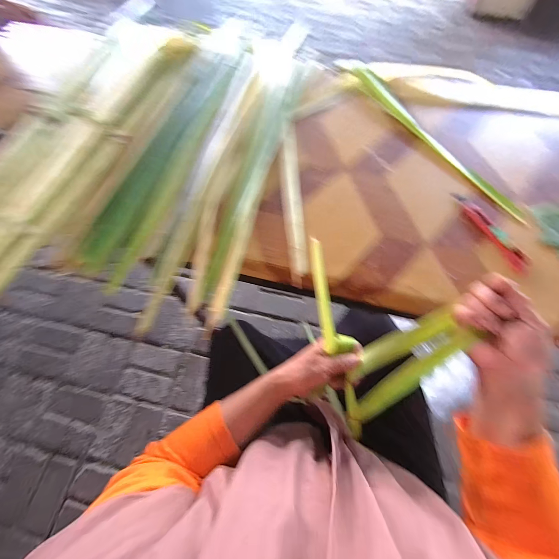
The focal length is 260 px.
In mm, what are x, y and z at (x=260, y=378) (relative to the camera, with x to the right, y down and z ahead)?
(-27, 137, 358)

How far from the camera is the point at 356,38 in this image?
2.03m

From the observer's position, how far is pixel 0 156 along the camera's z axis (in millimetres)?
408

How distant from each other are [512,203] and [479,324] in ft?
1.04

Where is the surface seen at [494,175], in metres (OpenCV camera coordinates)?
(0.421, -0.204, 0.505)

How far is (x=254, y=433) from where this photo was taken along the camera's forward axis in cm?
34.2

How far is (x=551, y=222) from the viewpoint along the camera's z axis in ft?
1.47

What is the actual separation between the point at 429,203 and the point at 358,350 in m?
0.31

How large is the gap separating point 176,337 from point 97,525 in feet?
3.05

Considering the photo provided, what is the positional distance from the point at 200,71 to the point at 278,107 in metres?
0.22

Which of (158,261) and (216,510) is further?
(158,261)

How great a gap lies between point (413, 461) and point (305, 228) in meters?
0.43

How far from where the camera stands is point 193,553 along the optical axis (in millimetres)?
177

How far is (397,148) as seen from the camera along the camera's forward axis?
1.734 feet

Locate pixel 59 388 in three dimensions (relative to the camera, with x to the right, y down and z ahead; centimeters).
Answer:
(-89.8, 44.3, 105.4)

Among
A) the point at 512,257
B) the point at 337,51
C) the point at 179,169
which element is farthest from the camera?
the point at 337,51

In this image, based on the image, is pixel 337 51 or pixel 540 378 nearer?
pixel 540 378

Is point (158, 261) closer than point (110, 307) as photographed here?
Yes

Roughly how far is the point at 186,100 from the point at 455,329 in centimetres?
65.5

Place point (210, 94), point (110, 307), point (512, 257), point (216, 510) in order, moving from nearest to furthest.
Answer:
point (216, 510) → point (512, 257) → point (210, 94) → point (110, 307)

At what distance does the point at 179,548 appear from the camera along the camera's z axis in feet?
0.59

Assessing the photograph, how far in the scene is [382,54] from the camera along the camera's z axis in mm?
1965

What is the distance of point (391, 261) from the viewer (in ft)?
1.37
